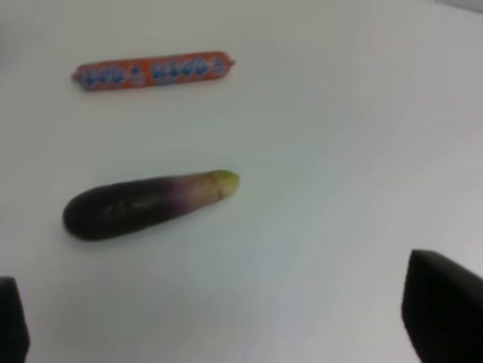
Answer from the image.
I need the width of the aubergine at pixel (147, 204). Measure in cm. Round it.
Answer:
About 4 centimeters, judging by the image.
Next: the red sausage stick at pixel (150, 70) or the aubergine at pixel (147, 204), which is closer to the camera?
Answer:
Should be the aubergine.
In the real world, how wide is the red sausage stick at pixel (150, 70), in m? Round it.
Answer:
Looks like 0.03 meters.
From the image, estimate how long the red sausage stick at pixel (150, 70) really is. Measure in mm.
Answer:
I'd say 184 millimeters.
